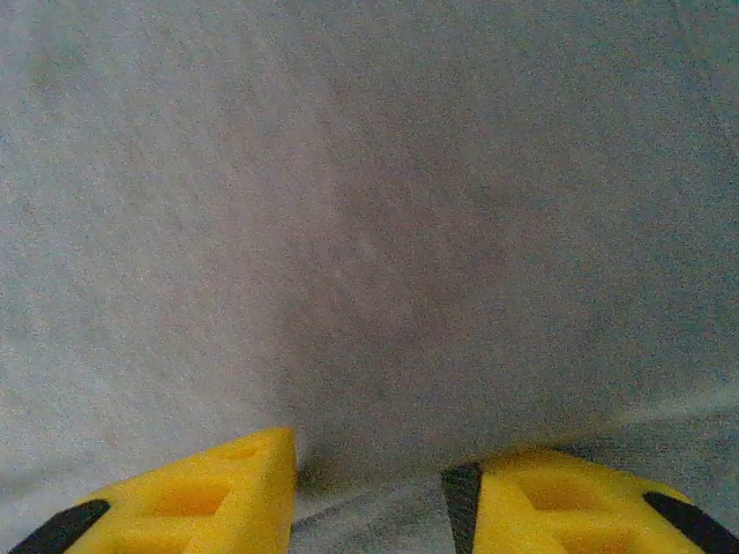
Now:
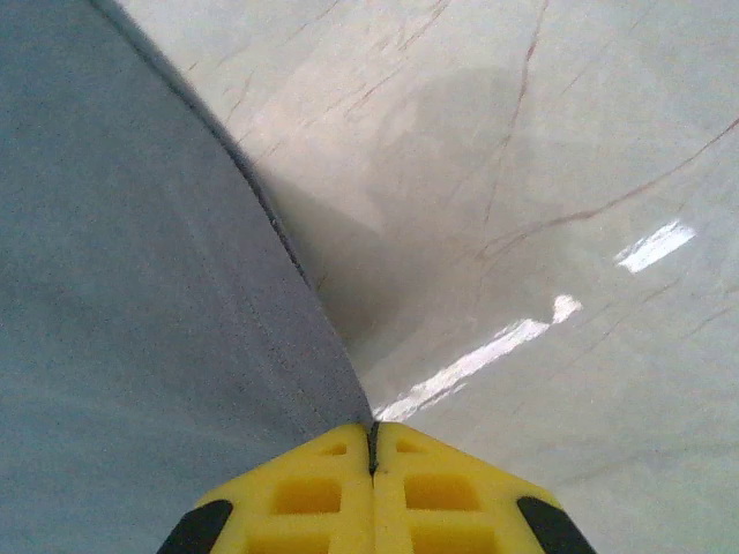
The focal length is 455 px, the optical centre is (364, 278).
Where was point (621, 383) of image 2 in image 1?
out of view
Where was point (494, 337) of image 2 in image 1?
out of view
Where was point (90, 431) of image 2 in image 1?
out of view
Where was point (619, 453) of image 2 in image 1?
out of view
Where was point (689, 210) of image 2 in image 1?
out of view
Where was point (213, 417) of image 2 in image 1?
out of view
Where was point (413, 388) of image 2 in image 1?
out of view
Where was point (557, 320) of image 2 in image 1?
out of view
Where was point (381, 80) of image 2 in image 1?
out of view
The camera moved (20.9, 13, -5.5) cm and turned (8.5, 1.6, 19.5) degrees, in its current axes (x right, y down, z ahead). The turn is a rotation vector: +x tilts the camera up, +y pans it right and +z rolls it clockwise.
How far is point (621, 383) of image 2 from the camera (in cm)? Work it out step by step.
In image 1: out of view, so can't triangulate
Depth ≈ 12.6 cm
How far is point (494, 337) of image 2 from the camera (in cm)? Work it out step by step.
In image 1: out of view, so can't triangulate
Depth ≈ 12.9 cm
